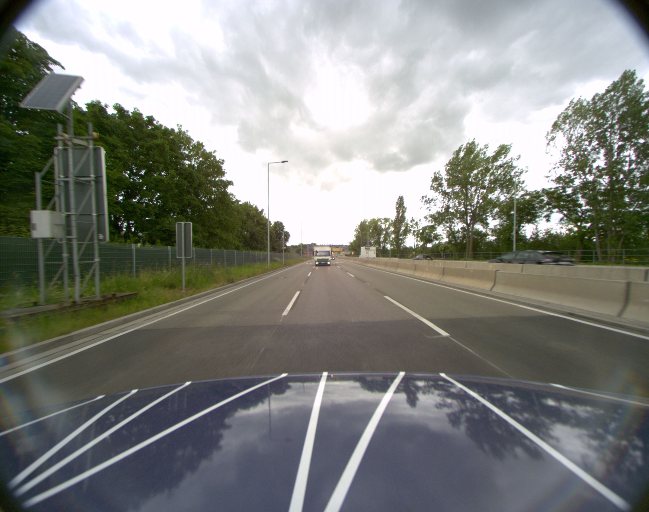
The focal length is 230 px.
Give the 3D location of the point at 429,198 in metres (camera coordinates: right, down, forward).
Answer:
(20.11, -11.63, 44.10)

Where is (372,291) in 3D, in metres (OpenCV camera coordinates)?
(1.81, 1.28, 8.84)

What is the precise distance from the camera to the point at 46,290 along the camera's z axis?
20.0 ft

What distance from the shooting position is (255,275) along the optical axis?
17.7m

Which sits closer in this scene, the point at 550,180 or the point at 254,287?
the point at 254,287

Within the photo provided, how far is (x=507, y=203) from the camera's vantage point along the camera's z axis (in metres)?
34.0

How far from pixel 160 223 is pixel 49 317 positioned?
15.8 meters

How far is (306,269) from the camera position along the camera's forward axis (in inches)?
1034

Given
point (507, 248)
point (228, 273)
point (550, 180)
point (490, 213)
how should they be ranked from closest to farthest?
point (228, 273) → point (550, 180) → point (507, 248) → point (490, 213)

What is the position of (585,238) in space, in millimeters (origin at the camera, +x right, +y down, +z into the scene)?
(27842, -2124, 24436)

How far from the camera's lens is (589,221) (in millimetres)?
23852

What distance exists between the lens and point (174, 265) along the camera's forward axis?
13600 mm

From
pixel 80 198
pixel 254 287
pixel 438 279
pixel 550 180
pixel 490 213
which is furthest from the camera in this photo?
pixel 490 213

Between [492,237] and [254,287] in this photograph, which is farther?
[492,237]

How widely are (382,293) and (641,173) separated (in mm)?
33782

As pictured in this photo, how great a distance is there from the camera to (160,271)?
37.3 ft

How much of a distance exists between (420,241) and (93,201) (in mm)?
65776

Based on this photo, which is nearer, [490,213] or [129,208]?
[129,208]

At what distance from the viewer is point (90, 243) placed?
597 centimetres

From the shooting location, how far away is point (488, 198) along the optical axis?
35.6 meters

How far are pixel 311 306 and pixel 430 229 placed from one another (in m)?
54.6

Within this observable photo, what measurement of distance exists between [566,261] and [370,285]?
27.3 ft

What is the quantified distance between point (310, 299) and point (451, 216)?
45299 millimetres
